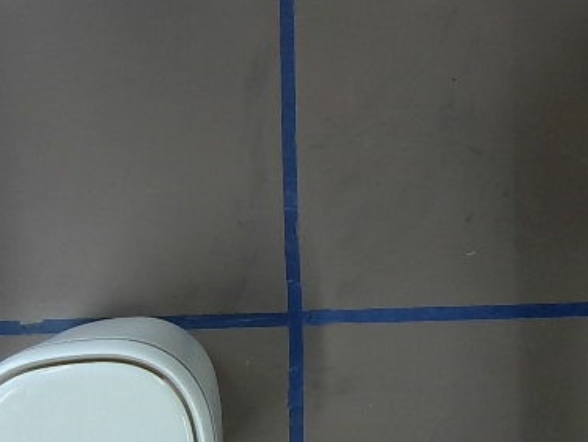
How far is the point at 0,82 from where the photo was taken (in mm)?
498

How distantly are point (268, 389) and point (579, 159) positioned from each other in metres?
0.27

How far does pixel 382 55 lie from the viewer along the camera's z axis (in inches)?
20.05

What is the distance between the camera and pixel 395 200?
51.2 cm

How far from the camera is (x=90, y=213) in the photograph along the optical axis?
19.82 inches

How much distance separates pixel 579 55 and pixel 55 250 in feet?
1.28

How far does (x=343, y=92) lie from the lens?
509mm

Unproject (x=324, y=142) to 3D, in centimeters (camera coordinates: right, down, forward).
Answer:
(2.1, -5.5, 50.9)

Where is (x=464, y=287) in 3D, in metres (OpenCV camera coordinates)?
(0.121, 0.047, 0.515)

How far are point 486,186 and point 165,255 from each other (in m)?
0.23

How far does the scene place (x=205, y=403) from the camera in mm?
385

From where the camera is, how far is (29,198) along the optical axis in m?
0.50

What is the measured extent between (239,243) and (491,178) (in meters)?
0.18

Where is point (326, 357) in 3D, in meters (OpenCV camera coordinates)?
(0.023, 0.097, 0.512)

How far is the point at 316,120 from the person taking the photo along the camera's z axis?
50.9cm

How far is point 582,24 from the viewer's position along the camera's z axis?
514mm

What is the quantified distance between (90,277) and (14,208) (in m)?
0.07

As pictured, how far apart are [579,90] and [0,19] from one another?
40.4 centimetres
